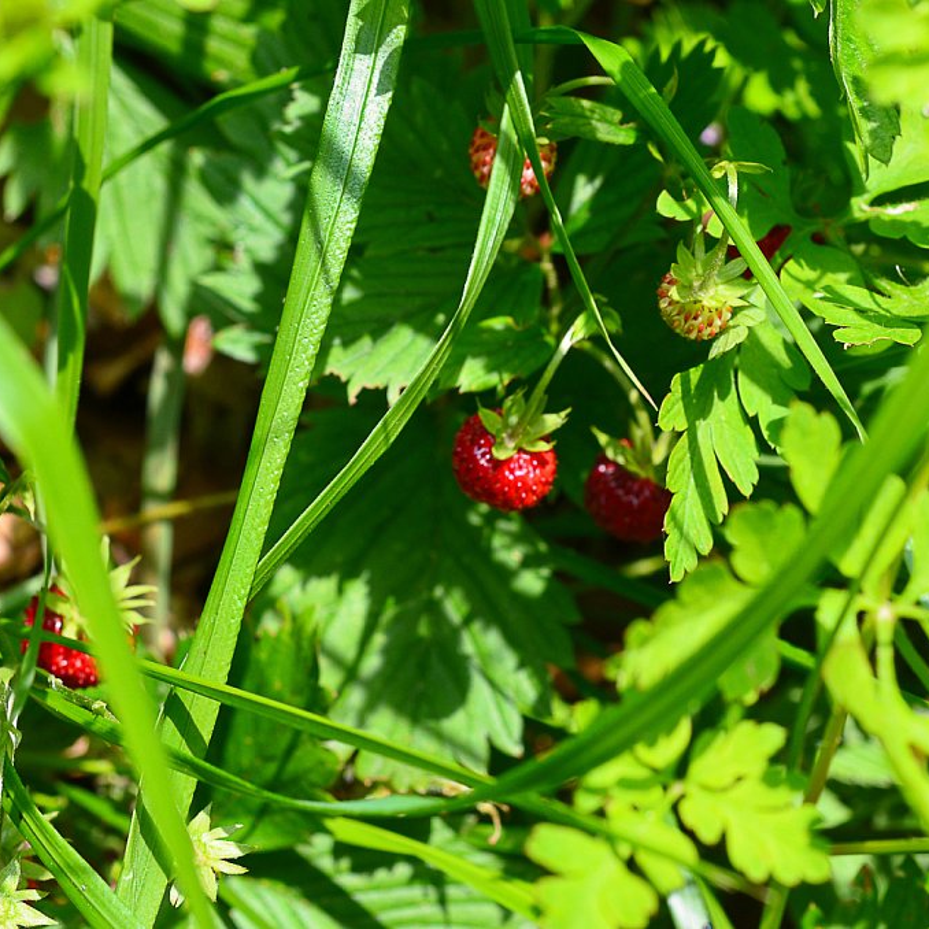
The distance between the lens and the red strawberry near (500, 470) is 18.6 cm.
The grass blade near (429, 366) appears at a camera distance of 16.5 cm.
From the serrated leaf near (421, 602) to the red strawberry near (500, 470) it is 3.5 cm.
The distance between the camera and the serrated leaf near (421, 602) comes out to 21.3 cm.
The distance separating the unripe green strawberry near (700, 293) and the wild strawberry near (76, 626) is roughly 8.3 cm.
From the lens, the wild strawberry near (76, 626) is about 18.7 cm away.
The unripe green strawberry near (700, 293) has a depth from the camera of 17.4 cm.
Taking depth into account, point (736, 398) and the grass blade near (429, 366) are 3.5 cm apart.
